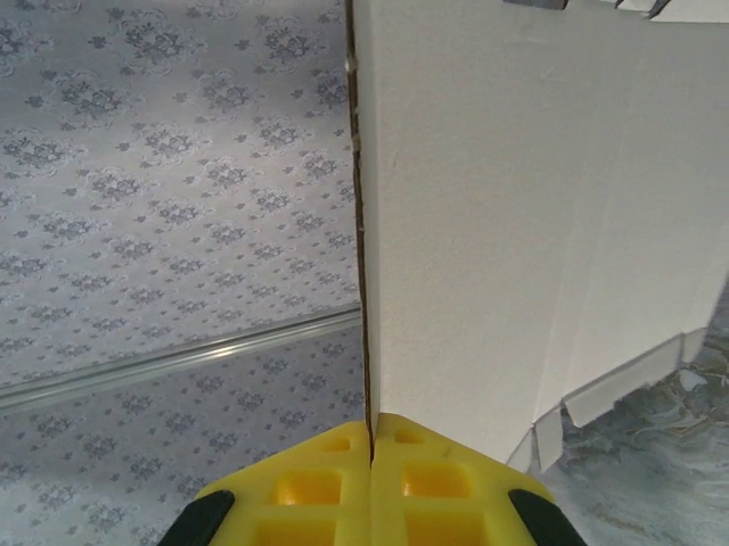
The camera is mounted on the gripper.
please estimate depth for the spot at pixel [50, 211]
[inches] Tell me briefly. It's 20.4 inches away.
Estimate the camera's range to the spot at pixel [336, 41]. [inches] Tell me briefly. Its depth is about 19.3 inches.
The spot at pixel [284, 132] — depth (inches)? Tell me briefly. 22.0 inches or so.
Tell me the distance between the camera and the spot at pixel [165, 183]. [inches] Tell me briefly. Around 21.7 inches.
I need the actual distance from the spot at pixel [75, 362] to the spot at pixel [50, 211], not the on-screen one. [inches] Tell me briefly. About 14.7 inches, straight-line.
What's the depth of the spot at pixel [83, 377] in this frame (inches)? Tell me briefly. 31.5 inches or so.
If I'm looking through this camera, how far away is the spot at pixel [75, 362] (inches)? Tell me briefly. It's roughly 30.5 inches from the lens.
